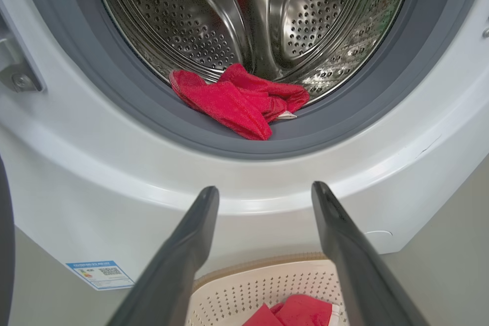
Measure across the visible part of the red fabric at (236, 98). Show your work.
Actual size: about 13.5 cm
Edge pixels: (170, 75), (279, 114)
Size in the image = sqrt((279 - 170)^2 + (114 - 75)^2) = 116 px
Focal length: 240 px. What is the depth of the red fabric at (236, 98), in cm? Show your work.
Distance = focal length * actual size / size in the image = 240 * 13.5 / 116 = 27.9 cm
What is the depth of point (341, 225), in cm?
7.5
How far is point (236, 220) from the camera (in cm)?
31.4
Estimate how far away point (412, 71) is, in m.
0.226
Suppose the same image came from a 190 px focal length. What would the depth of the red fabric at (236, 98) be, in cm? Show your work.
Distance = focal length * actual size / size in the image = 190 * 13.5 / 116 = 22.1 cm
